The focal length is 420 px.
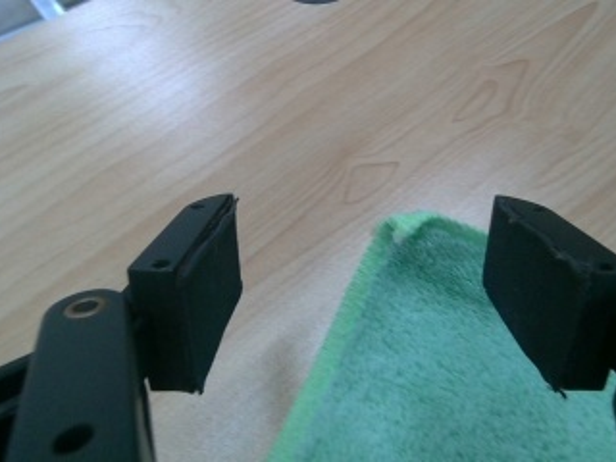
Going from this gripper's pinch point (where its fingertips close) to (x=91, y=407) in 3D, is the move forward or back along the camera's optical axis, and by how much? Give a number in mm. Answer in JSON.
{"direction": "back", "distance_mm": 53}

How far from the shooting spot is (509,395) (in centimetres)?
12.1

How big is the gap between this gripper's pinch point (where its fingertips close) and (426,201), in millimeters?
75

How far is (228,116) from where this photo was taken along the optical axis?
206 millimetres

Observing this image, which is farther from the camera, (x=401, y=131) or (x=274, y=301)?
(x=401, y=131)

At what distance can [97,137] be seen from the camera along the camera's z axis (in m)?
0.206

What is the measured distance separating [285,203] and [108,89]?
120 millimetres

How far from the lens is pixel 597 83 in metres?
0.197

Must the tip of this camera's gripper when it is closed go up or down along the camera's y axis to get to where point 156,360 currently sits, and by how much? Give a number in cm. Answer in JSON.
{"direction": "down", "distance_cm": 2.9}

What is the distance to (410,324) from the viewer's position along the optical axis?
0.142 meters

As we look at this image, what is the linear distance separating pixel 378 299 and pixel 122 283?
0.098m

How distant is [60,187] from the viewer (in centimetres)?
19.3

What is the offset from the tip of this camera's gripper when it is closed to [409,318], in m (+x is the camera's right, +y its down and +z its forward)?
(0.023, 0.035, 0.035)

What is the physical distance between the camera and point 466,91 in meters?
0.201

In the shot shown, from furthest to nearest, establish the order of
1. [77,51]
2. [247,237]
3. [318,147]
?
[77,51] > [318,147] > [247,237]

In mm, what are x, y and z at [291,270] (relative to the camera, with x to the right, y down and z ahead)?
(-6, 15, 162)

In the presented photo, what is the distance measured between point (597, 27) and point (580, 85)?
0.166ft

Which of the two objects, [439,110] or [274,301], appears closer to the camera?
[274,301]

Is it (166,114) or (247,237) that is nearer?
(247,237)

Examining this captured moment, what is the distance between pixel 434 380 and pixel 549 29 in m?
0.203

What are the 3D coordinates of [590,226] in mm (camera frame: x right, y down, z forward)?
(113, -2, 159)

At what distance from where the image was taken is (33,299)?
16.6 cm

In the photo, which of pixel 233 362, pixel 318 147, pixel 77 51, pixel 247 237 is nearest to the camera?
pixel 233 362

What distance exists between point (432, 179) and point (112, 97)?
165mm

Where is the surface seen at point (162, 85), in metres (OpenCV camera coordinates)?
(-0.075, -0.075, 0.221)

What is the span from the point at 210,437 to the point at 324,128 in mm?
136

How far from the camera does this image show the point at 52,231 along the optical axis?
18.1cm
